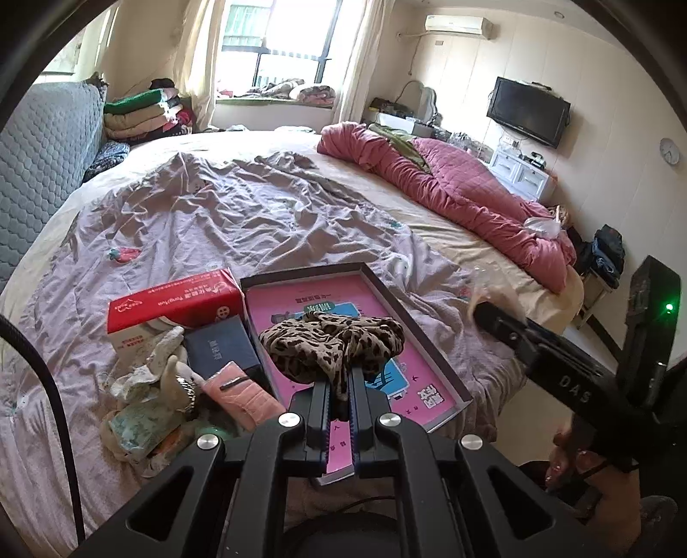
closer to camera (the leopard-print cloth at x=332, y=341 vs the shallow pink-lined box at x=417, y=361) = the leopard-print cloth
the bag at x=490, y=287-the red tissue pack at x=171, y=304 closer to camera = the bag
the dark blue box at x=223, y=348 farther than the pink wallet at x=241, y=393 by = 43 mm
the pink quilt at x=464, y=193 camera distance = 815 mm
